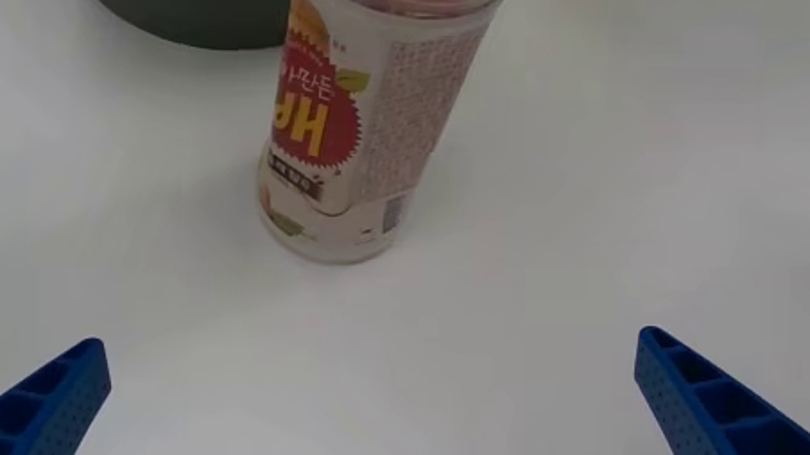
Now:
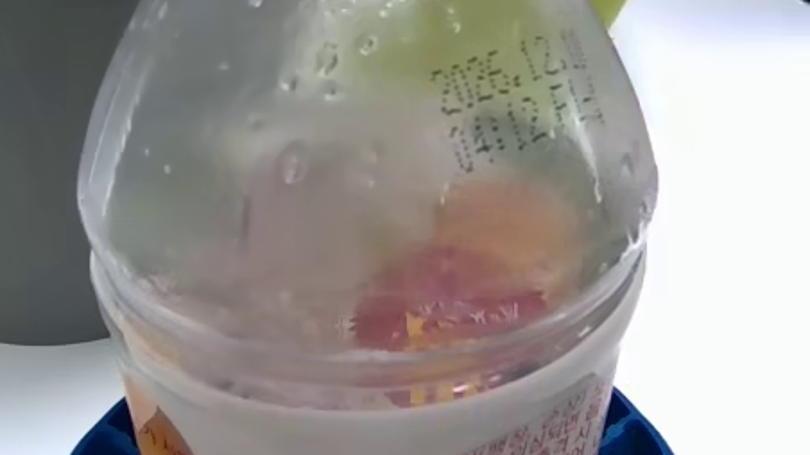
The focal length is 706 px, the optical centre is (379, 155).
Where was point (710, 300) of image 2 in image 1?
[738, 104]
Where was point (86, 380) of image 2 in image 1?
[228, 73]
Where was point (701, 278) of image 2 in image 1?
[736, 87]
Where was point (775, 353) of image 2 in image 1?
[783, 151]
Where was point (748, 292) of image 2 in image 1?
[775, 104]
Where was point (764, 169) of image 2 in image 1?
out of view
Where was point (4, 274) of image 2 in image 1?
out of view
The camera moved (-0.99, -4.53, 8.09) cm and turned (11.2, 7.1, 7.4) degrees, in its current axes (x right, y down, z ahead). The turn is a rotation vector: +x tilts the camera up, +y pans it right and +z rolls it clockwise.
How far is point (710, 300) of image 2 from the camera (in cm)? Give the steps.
Match in image 1: (738, 104)
Lens distortion: small
Corrected for the turn = (738, 104) rotated by (-11.2, -7.1, -7.4) degrees = (633, 203)
Parallax in y = 203 - 300 = -97 px
Pixels from centre = 203 - 155 = 48 px
Depth = (focal length * move down - pixels from centre * move ahead) / parallax = (706 * (-4.53) - 48 * 8.09) / (-97) = (-3198.18 - 388.32) / (-97) = -3586.5 / (-97) = 37.0 cm
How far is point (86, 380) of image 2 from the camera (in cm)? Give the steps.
Match in image 1: (228, 73)
Lens distortion: small
Corrected for the turn = (228, 73) rotated by (-11.2, -7.1, -7.4) degrees = (133, 238)
Parallax in y = 238 - 380 = -142 px
Pixels from centre = 238 - 155 = 83 px
Depth = (focal length * move down - pixels from centre * move ahead) / parallax = (706 * (-4.53) - 83 * 8.09) / (-142) = (-3198.18 - 671.47) / (-142) = -3869.65 / (-142) = 27.3 cm
